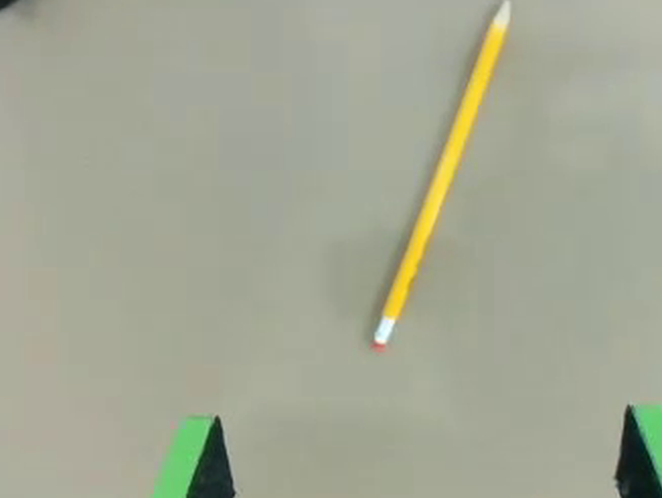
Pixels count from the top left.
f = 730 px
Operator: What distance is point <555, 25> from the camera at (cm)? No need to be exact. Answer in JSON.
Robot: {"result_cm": 33}
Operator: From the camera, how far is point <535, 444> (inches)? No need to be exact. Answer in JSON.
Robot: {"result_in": 15}
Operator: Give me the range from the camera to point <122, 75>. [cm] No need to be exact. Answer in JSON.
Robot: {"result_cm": 34}
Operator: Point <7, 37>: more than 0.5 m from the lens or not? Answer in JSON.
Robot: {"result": false}
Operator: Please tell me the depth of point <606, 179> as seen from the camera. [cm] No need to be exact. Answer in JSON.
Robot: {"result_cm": 35}
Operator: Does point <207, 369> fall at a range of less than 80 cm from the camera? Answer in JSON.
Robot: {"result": true}
